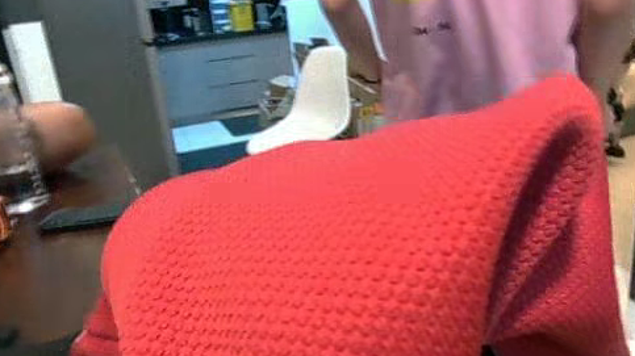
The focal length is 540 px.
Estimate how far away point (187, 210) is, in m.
0.08
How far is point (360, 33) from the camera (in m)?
0.93
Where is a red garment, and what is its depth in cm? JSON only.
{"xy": [349, 314], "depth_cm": 6.1}
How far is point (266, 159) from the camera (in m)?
0.09
